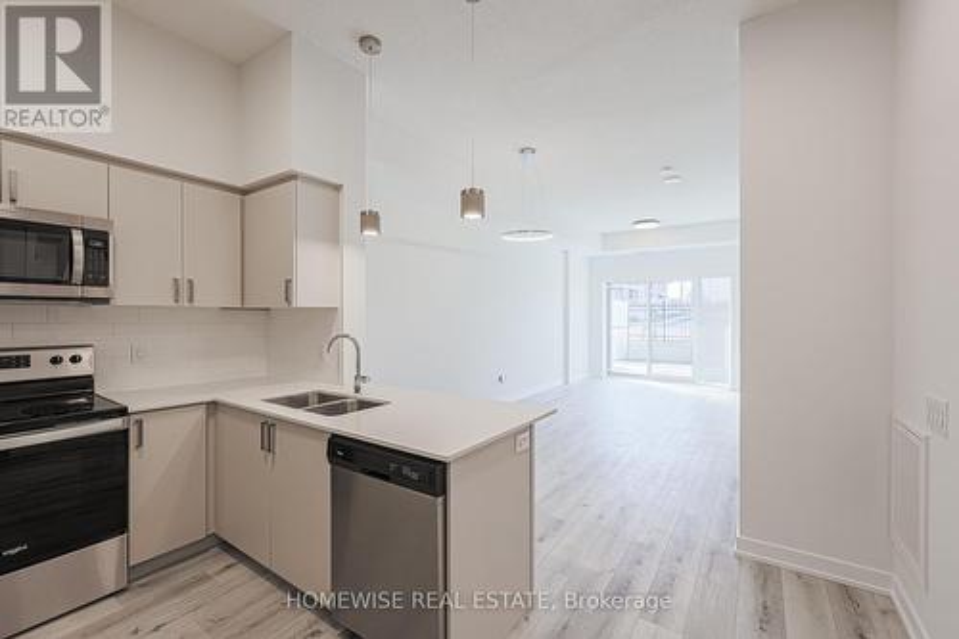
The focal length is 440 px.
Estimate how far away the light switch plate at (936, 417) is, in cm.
170.5
